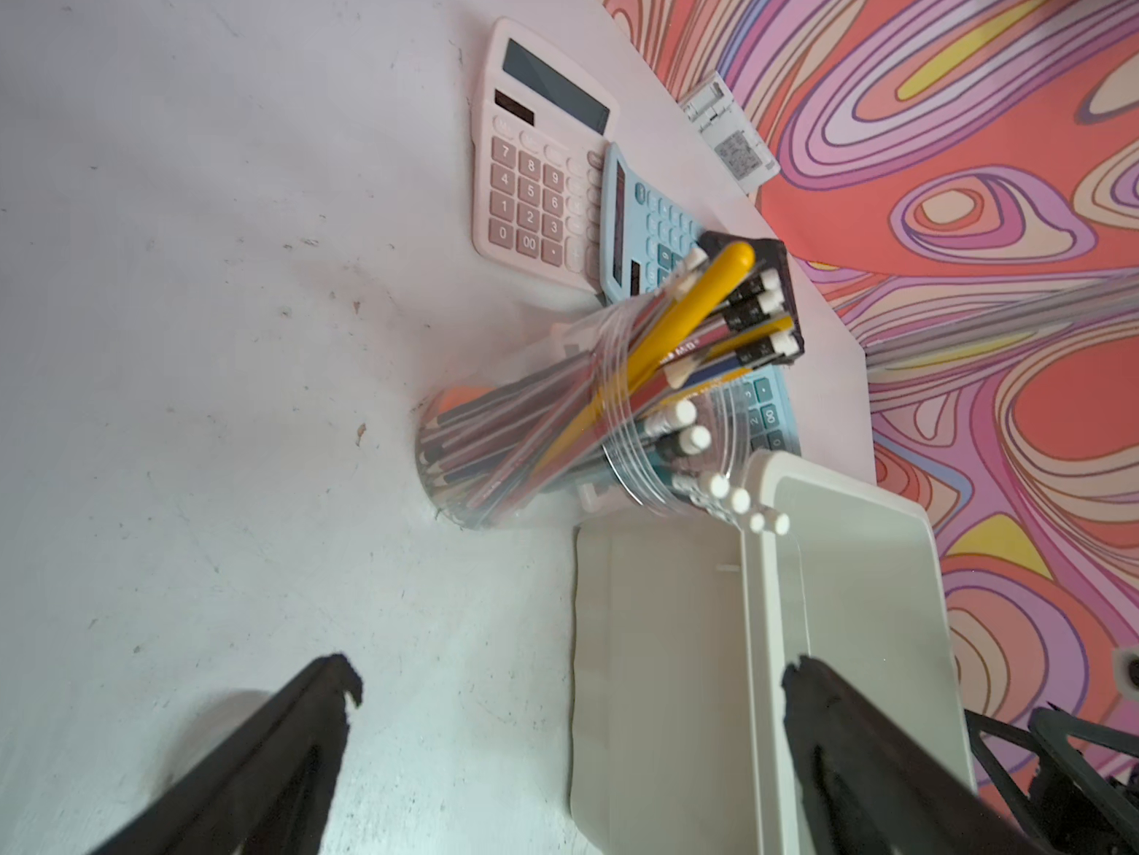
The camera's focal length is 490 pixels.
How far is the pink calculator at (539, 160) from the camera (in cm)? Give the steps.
True span ≈ 14.7 cm
Edges: (528, 272), (552, 45)
Span in pixels = √((552 - 528)² + (272 - 45)²) = 228 px
Distance from the camera = focal length × true span / span in pixels = 490 × 14.7 / 228 = 31.6 cm
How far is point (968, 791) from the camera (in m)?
0.063
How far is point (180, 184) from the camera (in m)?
0.210
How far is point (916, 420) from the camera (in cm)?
84.3
